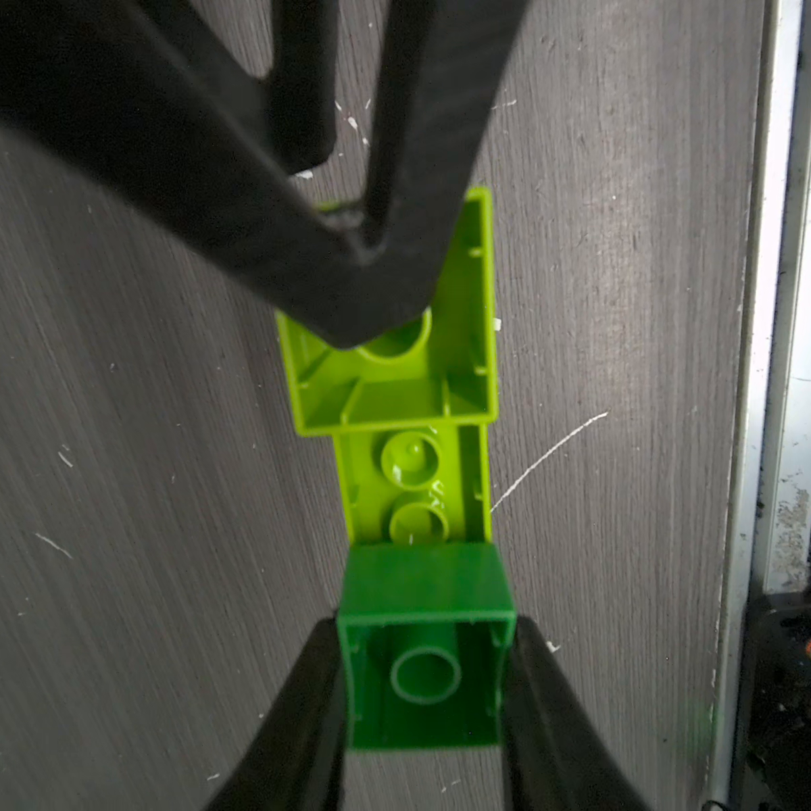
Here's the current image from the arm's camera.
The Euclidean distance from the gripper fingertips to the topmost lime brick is 53 mm.
